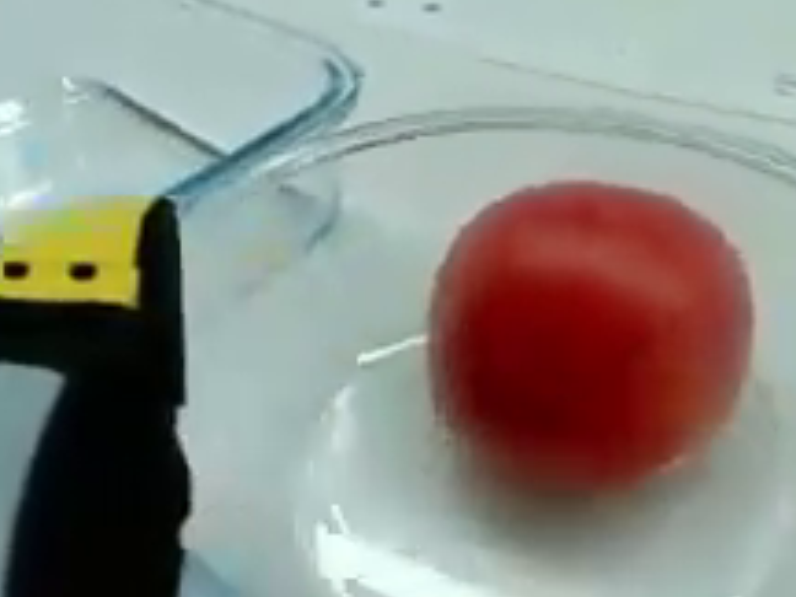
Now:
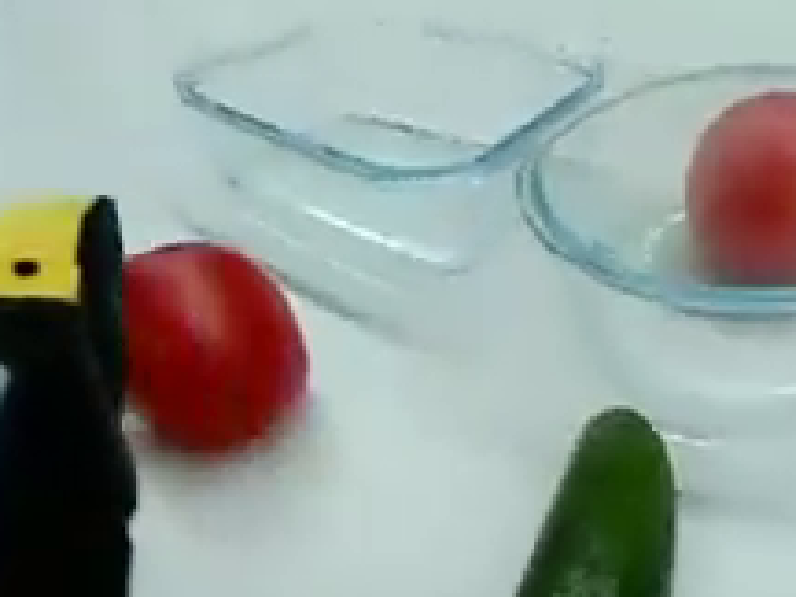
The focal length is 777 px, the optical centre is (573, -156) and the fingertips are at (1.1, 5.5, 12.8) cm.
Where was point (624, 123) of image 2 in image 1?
[385, 168]
